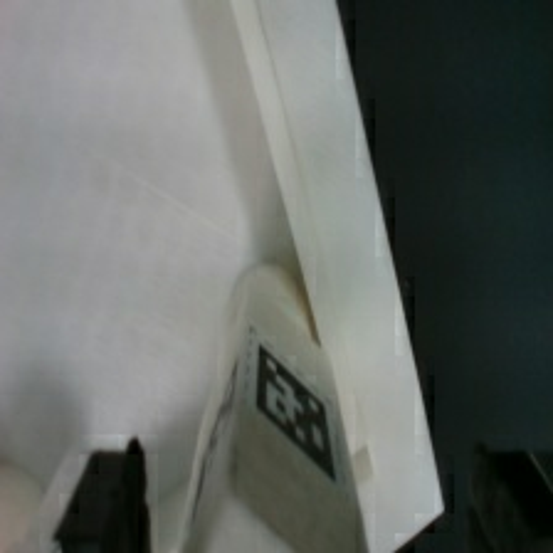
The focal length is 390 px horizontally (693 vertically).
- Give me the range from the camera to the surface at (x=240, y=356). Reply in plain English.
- Roughly 9.3 cm from the viewpoint.
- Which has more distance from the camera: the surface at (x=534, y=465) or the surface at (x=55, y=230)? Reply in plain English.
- The surface at (x=55, y=230), by depth.
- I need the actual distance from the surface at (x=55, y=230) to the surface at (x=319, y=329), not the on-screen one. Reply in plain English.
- Estimated: 10.0 cm.
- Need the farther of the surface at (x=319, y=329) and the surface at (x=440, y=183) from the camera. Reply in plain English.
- The surface at (x=440, y=183) is the more distant one.
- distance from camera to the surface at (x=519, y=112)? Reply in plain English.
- The depth is 14.7 cm.
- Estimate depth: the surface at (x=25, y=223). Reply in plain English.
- Estimated at 14.4 cm.
